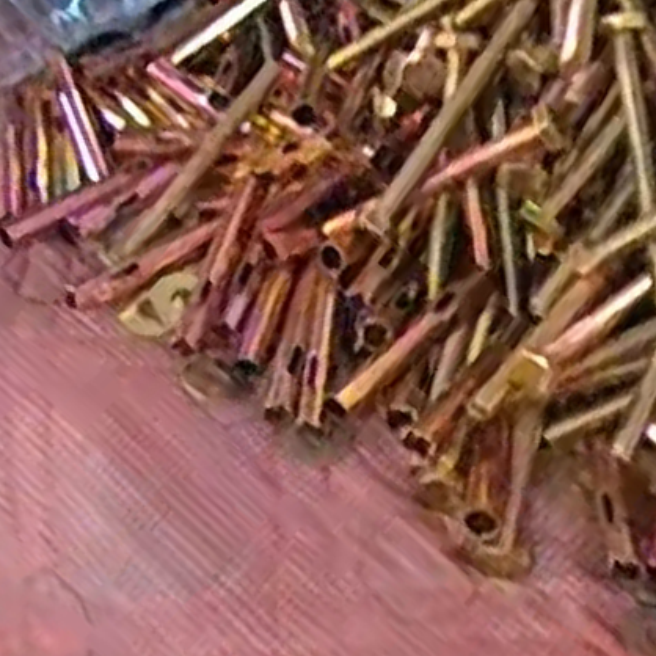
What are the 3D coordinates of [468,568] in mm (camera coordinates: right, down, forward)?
(45, 77, 380)

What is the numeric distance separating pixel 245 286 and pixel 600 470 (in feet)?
0.486

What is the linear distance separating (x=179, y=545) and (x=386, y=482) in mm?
74

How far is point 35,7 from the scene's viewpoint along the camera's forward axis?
1.792 ft

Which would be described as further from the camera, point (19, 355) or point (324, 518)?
point (19, 355)

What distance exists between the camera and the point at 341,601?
37.5 cm

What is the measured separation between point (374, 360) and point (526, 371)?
0.056 metres

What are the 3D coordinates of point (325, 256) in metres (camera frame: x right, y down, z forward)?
(-0.001, -0.027, 0.435)

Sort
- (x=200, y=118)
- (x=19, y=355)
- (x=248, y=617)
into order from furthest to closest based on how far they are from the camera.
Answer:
(x=200, y=118) → (x=19, y=355) → (x=248, y=617)

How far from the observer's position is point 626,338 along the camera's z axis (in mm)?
406

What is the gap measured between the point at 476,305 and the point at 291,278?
0.073 metres

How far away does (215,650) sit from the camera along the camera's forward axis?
1.266 feet

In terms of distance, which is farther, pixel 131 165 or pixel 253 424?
pixel 131 165

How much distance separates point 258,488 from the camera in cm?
40.2

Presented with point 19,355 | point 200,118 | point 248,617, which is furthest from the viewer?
point 200,118

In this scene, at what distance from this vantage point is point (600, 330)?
1.315 feet

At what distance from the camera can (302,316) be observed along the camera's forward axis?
0.439 metres

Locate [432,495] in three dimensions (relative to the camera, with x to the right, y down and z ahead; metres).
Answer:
(0.035, 0.056, 0.394)

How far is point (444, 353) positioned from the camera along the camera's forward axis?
43.5 centimetres

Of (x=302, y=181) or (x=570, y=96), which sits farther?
(x=302, y=181)

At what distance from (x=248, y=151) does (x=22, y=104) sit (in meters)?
0.110

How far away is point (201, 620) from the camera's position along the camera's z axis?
0.391 m

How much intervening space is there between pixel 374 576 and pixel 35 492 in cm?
12.4
